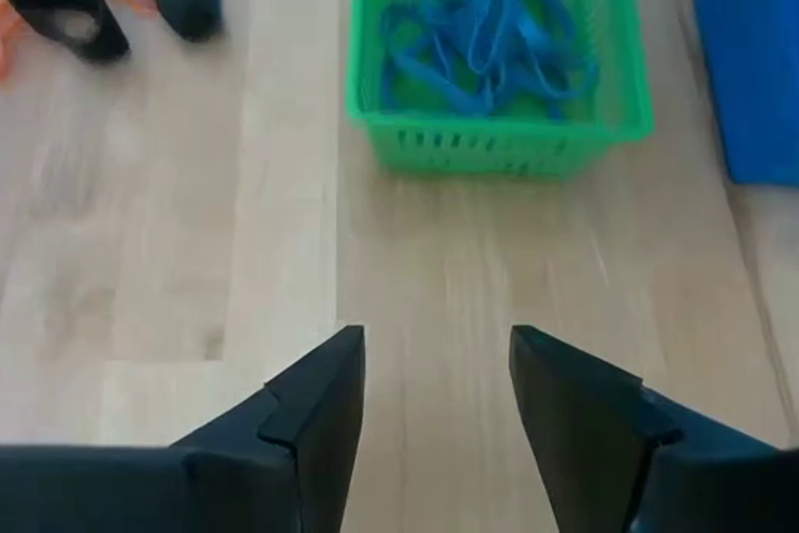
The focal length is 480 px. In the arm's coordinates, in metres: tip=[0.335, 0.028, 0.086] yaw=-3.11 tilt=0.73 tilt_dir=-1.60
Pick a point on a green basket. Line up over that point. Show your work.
Green basket: at (517, 142)
Where the gripper would land: (412, 401)
Offset right in the image: about 0.037 m
Offset up in the image: about 0.089 m
Image right, in the arm's axes = (cos(yaw), sin(yaw)) = (cos(-3.11), sin(-3.11)) = (-1.000, -0.032)
Image up, in the arm's axes = (-sin(yaw), cos(yaw)) = (0.032, -1.000)
Move = offset right * image right + offset up * image up = 0.037 * (-1.000, -0.032) + 0.089 * (0.032, -1.000) = (-0.034, -0.090) m
Goal = tip + move = (0.335, 0.028) + (-0.034, -0.090) = (0.301, -0.062) m
Length of the move = sqrt((-0.034)^2 + (-0.090)^2) = 0.096 m
Lined up before the move (within 0.02 m)? 0.096 >= 0.02, so no
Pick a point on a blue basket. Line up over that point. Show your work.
Blue basket: at (786, 45)
Where the gripper would land: (412, 401)
Offset right in the image: about 0.145 m
Offset up in the image: about 0.129 m
Image right, in the arm's axes = (cos(yaw), sin(yaw)) = (cos(-3.11), sin(-3.11)) = (-1.000, -0.032)
Image up, in the arm's axes = (-sin(yaw), cos(yaw)) = (0.032, -1.000)
Move = offset right * image right + offset up * image up = 0.145 * (-1.000, -0.032) + 0.129 * (0.032, -1.000) = (-0.141, -0.134) m
Goal = tip + move = (0.335, 0.028) + (-0.141, -0.134) = (0.194, -0.106) m
Length of the move = sqrt((-0.141)^2 + (-0.134)^2) = 0.195 m
Lined up before the move (within 0.02 m)? 0.195 >= 0.02, so no
